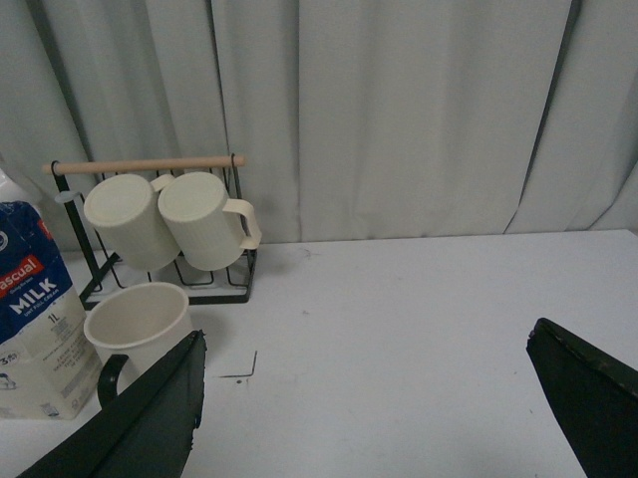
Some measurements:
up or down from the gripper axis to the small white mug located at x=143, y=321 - down
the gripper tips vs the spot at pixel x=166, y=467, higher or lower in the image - higher
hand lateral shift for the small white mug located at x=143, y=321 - left: 20 centimeters
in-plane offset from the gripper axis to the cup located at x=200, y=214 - left: 13 centimeters / down: 11 centimeters
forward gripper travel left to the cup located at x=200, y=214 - 30 centimeters
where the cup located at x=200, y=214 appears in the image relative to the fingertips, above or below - above
